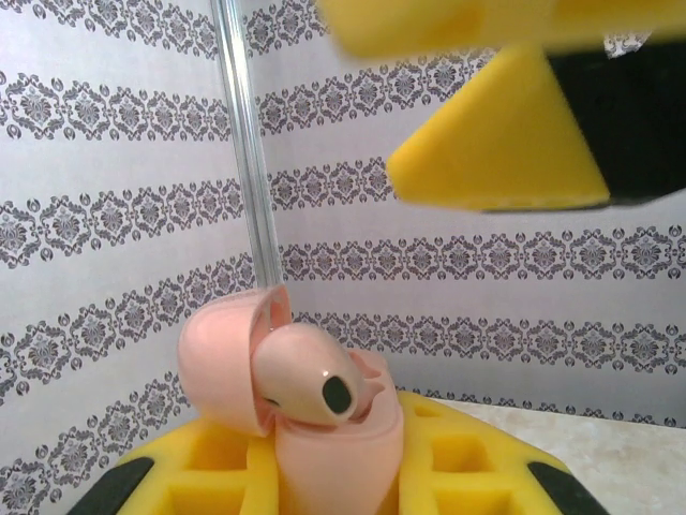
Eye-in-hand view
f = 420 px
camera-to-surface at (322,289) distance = 30.7 in
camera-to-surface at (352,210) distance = 28.2 in
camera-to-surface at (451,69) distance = 23.3 in
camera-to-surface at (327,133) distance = 27.6 in
